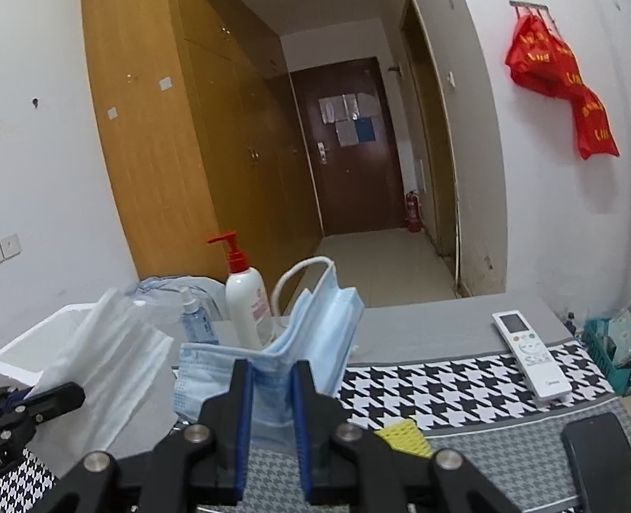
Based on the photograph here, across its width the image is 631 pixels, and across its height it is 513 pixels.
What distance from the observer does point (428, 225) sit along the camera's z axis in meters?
3.245

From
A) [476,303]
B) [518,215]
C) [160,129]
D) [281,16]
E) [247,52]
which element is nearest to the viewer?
[476,303]

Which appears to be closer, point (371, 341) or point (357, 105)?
point (371, 341)

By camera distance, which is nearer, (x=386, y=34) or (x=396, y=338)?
(x=396, y=338)

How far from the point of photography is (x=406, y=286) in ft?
7.756

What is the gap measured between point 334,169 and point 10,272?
3413 mm

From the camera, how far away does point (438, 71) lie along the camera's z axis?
167.3cm

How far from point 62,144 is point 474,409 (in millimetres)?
1769

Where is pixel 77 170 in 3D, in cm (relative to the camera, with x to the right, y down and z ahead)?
(-114.0, -45.5, 127.4)

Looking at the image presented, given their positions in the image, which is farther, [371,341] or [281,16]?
[281,16]

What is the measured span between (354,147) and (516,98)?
2.771 m

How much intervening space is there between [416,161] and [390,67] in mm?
1172

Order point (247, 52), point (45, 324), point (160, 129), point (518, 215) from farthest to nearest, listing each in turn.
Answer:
point (247, 52)
point (160, 129)
point (518, 215)
point (45, 324)

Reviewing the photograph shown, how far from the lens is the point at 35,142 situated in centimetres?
101.1

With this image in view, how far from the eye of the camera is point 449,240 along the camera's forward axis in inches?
107.13

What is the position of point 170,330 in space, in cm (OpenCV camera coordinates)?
(-29.4, 14.9, 61.8)

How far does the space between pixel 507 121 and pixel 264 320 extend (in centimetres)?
118.9

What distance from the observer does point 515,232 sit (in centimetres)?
117.6

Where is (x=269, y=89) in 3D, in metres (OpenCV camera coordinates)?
(-0.362, -1.467, 2.624)

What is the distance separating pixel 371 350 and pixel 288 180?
2.564m

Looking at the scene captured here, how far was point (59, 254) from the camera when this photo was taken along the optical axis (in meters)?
1.148

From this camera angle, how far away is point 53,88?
108.4cm

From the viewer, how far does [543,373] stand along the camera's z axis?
0.300 m
